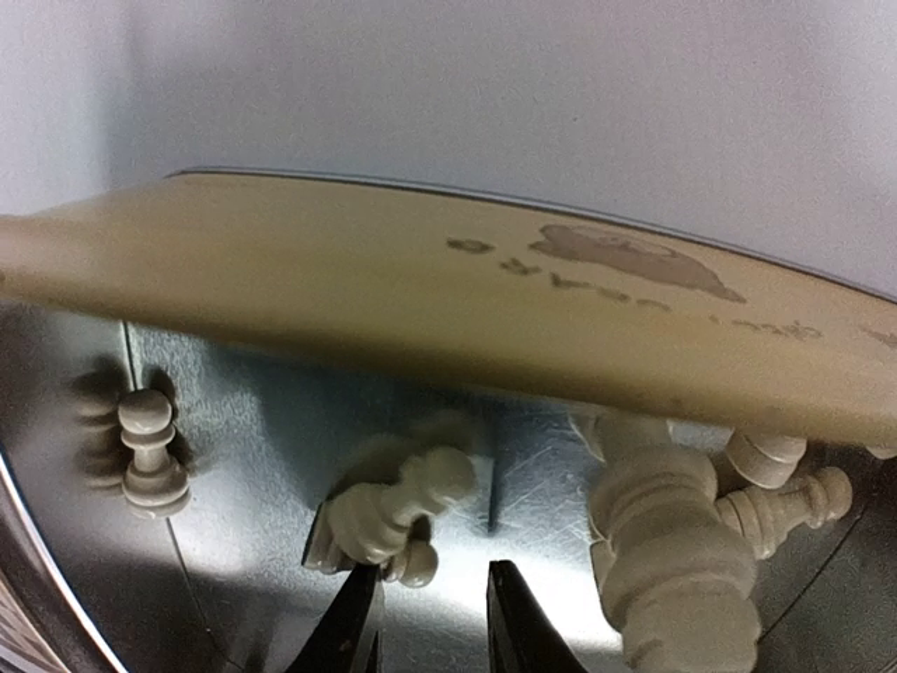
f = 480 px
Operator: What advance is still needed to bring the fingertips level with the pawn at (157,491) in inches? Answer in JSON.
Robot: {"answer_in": 0.2}
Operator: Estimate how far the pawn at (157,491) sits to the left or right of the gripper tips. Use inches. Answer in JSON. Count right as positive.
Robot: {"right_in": -2.4}
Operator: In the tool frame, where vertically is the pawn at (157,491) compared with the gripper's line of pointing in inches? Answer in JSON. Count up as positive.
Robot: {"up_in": 0.7}
